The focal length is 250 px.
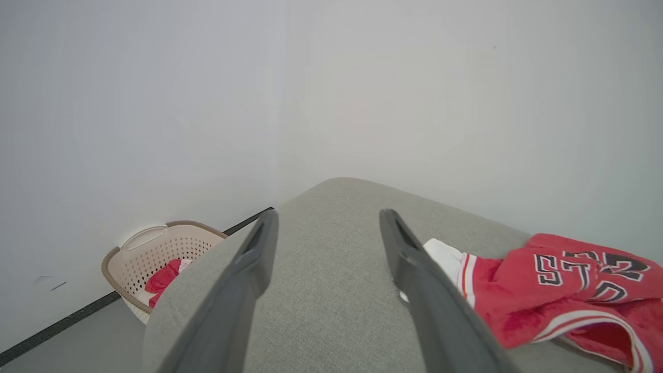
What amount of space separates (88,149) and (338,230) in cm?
50.0

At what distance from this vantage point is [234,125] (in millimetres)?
749

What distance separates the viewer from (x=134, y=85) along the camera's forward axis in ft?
1.646

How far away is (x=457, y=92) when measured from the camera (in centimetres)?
60.0

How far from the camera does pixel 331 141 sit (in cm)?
77.3

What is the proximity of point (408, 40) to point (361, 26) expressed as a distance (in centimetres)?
12.5

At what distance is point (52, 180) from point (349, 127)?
653 millimetres

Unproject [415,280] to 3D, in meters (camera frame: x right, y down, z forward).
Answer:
(0.024, 0.028, 0.072)

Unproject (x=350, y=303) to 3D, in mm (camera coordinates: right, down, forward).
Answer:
(23, 139, 285)

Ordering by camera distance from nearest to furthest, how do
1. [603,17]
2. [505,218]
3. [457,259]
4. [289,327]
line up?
[289,327], [457,259], [603,17], [505,218]

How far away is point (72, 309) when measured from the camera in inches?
20.49

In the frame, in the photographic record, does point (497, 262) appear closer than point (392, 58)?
Yes

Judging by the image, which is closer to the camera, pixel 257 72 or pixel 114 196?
pixel 114 196

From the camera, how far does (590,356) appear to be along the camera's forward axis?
9.45 inches

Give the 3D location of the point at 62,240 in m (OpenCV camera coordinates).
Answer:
(-0.526, 0.118, 0.476)

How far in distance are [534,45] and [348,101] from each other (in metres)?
0.432

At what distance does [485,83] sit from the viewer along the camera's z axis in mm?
571

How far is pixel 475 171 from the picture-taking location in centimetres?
63.5

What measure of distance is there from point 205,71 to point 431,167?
0.625 m

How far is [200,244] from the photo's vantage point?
0.731 m

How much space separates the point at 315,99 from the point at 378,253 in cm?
53.5

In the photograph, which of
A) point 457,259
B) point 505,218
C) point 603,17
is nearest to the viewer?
point 457,259

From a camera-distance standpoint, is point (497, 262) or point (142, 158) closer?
point (497, 262)
